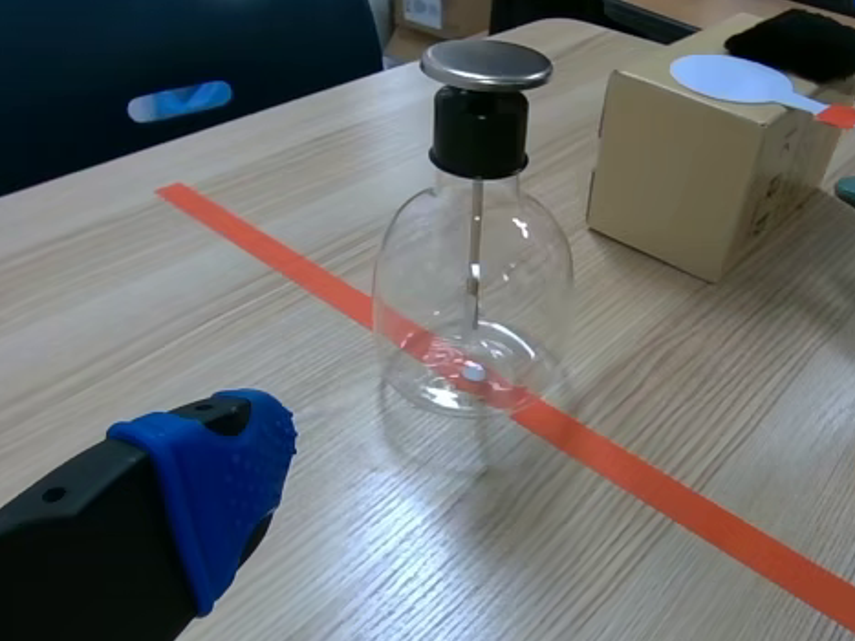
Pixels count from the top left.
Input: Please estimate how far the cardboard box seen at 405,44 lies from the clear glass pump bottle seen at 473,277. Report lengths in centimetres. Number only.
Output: 274.1
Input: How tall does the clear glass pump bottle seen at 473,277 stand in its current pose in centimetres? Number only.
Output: 15.6
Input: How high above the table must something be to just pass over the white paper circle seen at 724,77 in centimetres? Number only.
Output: 11.3
